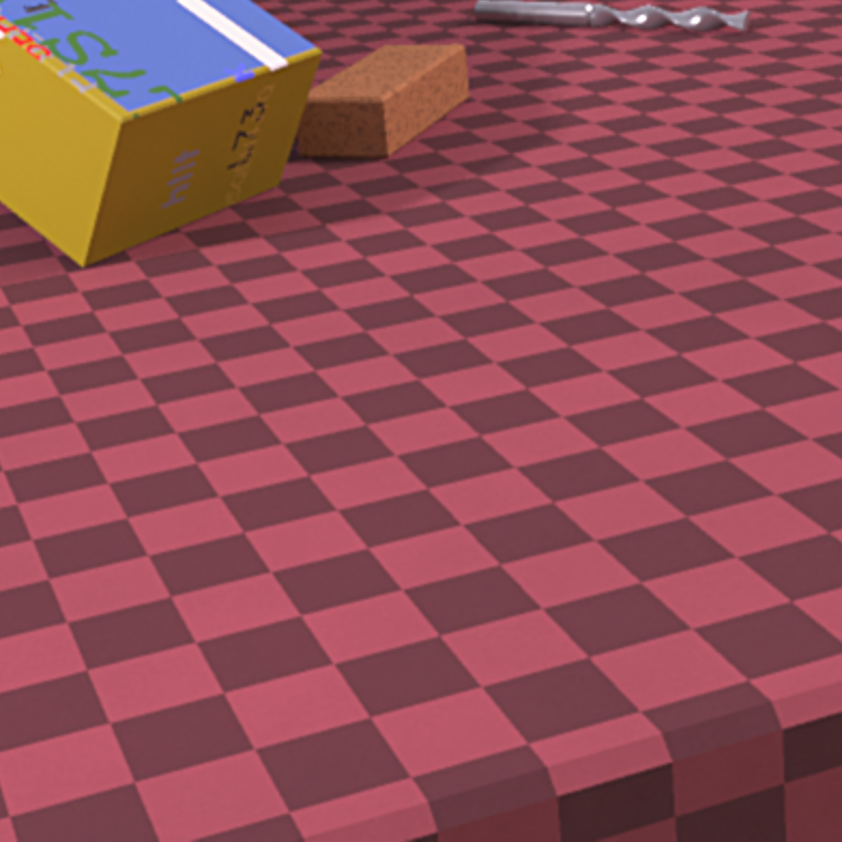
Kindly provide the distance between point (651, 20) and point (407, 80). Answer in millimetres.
111

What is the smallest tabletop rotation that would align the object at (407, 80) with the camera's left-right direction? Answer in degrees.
69

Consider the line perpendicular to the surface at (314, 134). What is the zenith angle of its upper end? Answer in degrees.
90

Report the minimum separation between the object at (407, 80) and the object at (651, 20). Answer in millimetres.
74

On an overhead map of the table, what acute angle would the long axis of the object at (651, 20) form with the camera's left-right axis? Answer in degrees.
34

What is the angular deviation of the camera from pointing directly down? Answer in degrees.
67

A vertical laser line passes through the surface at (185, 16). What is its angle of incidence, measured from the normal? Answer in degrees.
29

